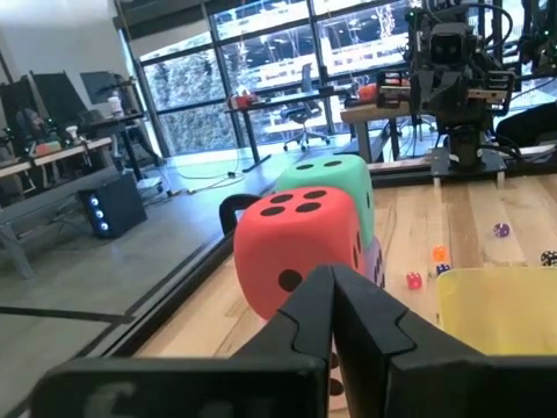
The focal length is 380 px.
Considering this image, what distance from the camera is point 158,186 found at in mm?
4744

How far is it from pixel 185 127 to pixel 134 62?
1121 millimetres

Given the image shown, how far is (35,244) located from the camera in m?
3.861

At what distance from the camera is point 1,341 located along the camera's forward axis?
2.257 metres

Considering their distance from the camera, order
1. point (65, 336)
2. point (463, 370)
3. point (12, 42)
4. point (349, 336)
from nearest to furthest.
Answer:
point (463, 370) < point (349, 336) < point (65, 336) < point (12, 42)

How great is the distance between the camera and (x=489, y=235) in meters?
0.481

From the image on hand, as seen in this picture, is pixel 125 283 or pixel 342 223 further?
pixel 125 283

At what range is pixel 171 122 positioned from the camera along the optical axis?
556.5cm

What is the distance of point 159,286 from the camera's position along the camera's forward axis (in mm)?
2518

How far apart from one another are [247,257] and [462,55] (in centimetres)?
45.1

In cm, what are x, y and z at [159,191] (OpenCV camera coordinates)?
(-145.6, -22.2, 471.1)

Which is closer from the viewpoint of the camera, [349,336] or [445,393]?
[445,393]

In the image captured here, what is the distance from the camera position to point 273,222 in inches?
9.59

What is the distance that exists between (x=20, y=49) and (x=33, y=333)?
3.328 meters

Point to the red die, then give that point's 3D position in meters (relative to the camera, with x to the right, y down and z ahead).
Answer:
(297, 251), at (0.012, 0.027, 0.238)

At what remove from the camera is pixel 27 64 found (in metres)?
4.173

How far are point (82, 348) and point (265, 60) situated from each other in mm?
3905

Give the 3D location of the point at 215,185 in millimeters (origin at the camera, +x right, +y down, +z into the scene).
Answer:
(-773, -294, 4697)
